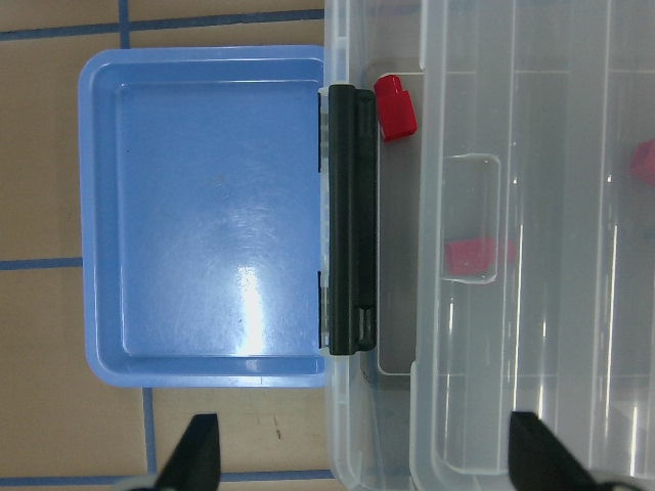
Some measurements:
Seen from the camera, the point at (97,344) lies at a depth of 47.9 centimetres.
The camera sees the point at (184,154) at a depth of 49.3 centimetres.
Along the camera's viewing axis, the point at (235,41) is 48.9 centimetres out.
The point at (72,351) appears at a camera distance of 50.7 centimetres.
